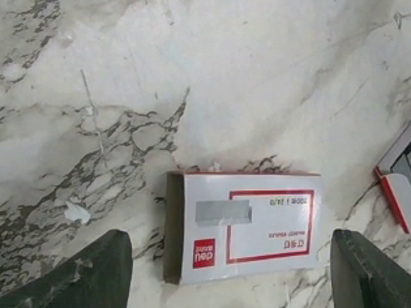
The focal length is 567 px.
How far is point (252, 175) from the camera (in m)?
0.212
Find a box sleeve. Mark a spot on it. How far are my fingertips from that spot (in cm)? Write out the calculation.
Where the fingertips would meet: pixel (233, 243), depth ≈ 14.9 cm
Box sleeve: pixel (245, 226), depth ≈ 21.1 cm
Forward = object depth − fingertip depth = 21.1 − 14.9 = 6.2 cm
Right of the fingertips ≈ 0.2 cm
Down from the fingertips ≈ 0.2 cm
Distance = √(forward² + right² + down²) = √(6.2² + 0.2² + 0.2²) = 6.2 cm
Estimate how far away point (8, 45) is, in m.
0.162
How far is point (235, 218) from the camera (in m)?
0.208
